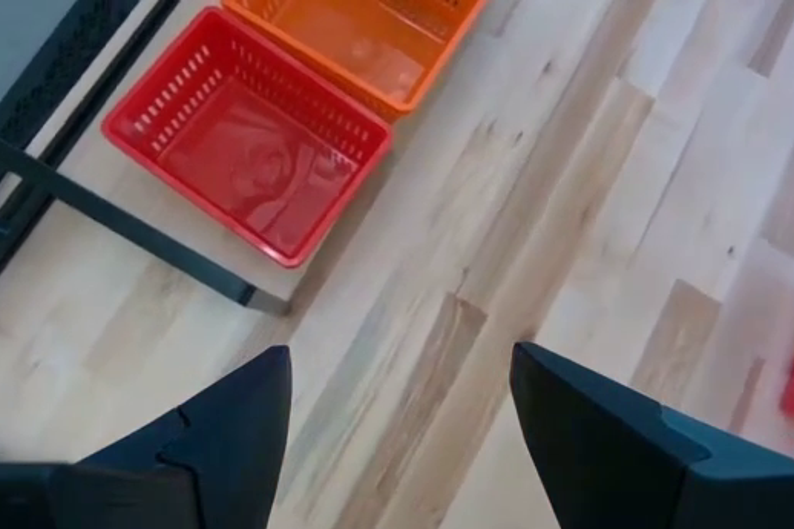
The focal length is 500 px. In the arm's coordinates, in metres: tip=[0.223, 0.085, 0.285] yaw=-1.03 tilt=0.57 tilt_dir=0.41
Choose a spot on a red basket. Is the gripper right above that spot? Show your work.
Red basket: pixel (233, 123)
Going straight down, the gripper lands at: (339, 382)
Offset right in the image ≈ -0.084 m
Offset up in the image ≈ 0.194 m
Image right, in the arm's axes = (cos(yaw), sin(yaw)) = (cos(-1.03), sin(-1.03)) = (0.515, -0.857)
Image up, in the arm's axes = (-sin(yaw), cos(yaw)) = (0.857, 0.515)
Move = offset right * image right + offset up * image up = -0.084 * (0.515, -0.857) + 0.194 * (0.857, 0.515) = (0.123, 0.172) m
New position = tip + move = (0.223, 0.085) + (0.123, 0.172) = (0.346, 0.257) m
Distance to move = sqrt(0.123^2 + 0.172^2) = 0.211 m
Lined up (within 0.02 m)? 0.211 >= 0.02, so no
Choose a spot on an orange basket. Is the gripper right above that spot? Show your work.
Orange basket: pixel (376, 43)
Going straight down, the gripper lands at: (339, 382)
Offset right in the image ≈ 0.026 m
Offset up in the image ≈ 0.267 m
Image right, in the arm's axes = (cos(yaw), sin(yaw)) = (cos(-1.03), sin(-1.03)) = (0.515, -0.857)
Image up, in the arm's axes = (-sin(yaw), cos(yaw)) = (0.857, 0.515)
Move = offset right * image right + offset up * image up = 0.026 * (0.515, -0.857) + 0.267 * (0.857, 0.515) = (0.242, 0.115) m
New position = tip + move = (0.223, 0.085) + (0.242, 0.115) = (0.465, 0.200) m
Distance to move = sqrt(0.242^2 + 0.115^2) = 0.268 m
Lined up (within 0.02 m)? 0.268 >= 0.02, so no
